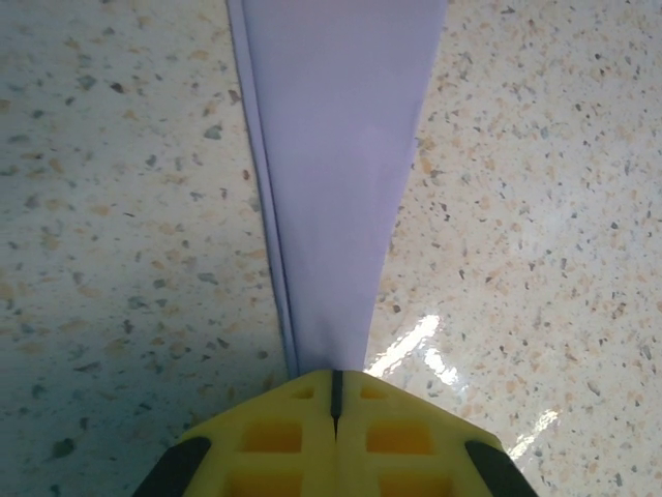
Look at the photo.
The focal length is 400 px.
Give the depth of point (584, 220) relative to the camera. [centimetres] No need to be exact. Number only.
13
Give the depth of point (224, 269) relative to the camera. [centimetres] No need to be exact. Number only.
9
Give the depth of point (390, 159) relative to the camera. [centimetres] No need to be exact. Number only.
10
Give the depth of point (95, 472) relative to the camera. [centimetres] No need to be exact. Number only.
8
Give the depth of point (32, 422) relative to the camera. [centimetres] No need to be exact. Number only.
8
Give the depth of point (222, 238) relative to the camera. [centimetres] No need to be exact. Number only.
9
